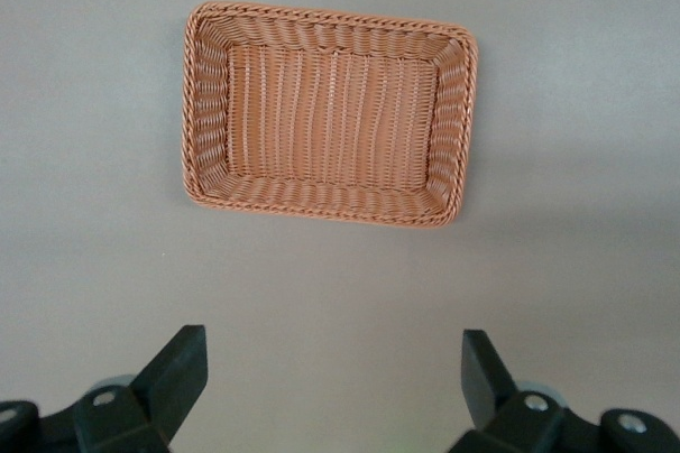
Query: Tell me the sideways distance I'd have to cover to line up with the brown basket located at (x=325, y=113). [cm]
Result: left: 3.9
Query: How far does the brown basket lie from the point of view of this shot? [cm] Digits only.
Result: 57.3
